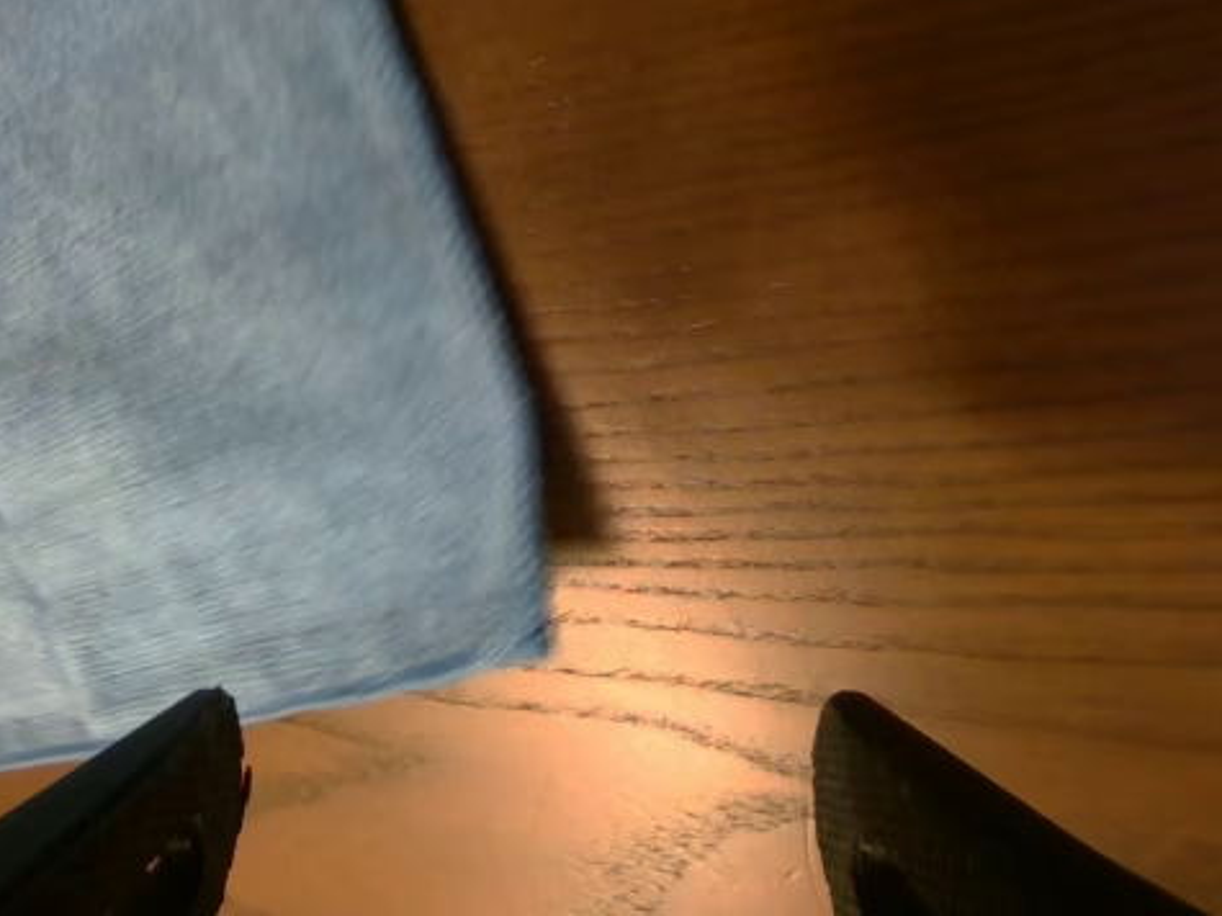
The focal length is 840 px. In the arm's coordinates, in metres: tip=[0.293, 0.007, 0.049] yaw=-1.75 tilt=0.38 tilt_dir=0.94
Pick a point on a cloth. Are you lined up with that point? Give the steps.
Cloth: at (124, 454)
Going straight down, the gripper lands at: (637, 556)
Error right in the image ≈ -0.120 m
Error up in the image ≈ 0.007 m
Image right, in the arm's axes = (cos(yaw), sin(yaw)) = (cos(-1.75), sin(-1.75)) = (-0.178, -0.984)
Image up, in the arm's axes = (-sin(yaw), cos(yaw)) = (0.984, -0.178)
Move = error right × image right + error up × image up = -0.120 × (-0.178, -0.984) + 0.007 × (0.984, -0.178) = (0.028, 0.117) m
Target = tip + move = (0.293, 0.007) + (0.028, 0.117) = (0.321, 0.124) m
Distance to move = √(0.028² + 0.117²) = 0.120 m
Lined up (within 0.02 m)? 0.120 ≥ 0.02, so no
